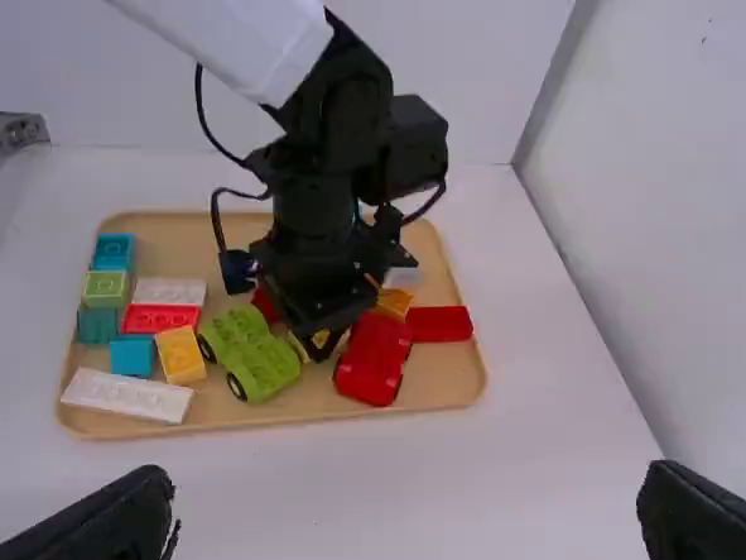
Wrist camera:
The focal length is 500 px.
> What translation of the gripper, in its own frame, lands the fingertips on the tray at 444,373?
Right by 1.5 in, down by 8.0 in, forward by 13.8 in.
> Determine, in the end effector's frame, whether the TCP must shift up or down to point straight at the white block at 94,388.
Down.
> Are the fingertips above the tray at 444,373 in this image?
No.
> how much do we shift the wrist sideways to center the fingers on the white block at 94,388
Left by 10.3 in.
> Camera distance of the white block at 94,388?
16.0 in.
